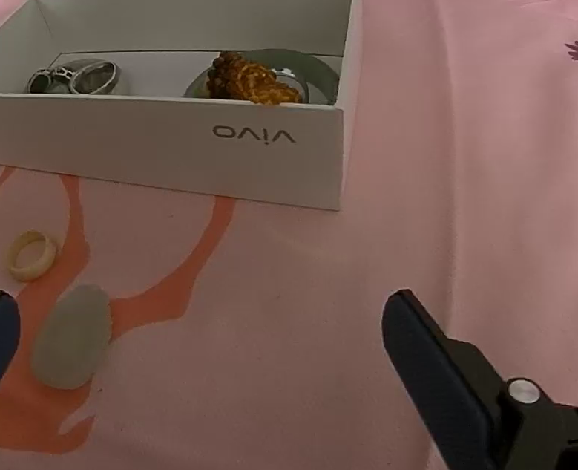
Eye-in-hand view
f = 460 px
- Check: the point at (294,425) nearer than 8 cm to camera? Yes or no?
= No.
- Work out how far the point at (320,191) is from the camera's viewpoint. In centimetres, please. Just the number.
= 15.4
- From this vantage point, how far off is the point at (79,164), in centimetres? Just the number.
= 17.2
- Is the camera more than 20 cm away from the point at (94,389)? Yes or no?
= No.
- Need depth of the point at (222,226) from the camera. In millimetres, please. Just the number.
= 162
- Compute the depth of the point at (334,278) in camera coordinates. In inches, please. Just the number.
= 5.8
